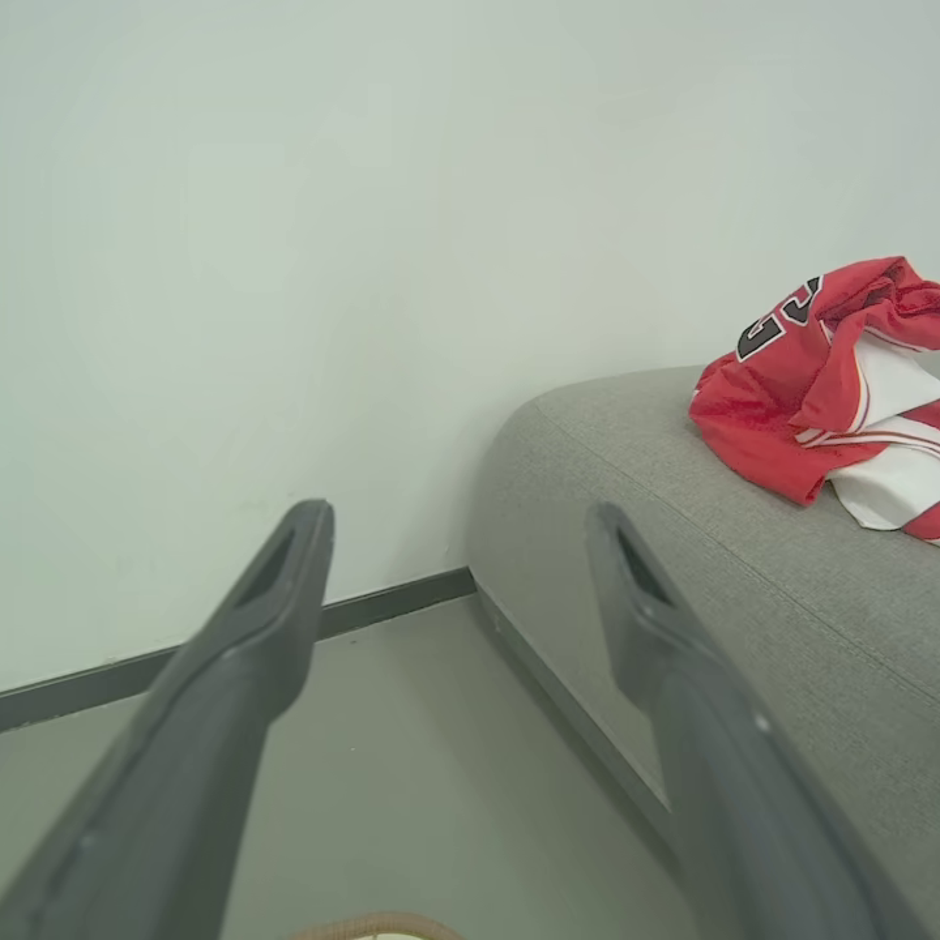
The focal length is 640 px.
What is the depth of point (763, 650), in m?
0.45
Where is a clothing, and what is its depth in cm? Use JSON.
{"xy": [820, 406], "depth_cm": 48.6}
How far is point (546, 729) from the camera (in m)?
0.73
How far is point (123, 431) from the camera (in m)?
0.56
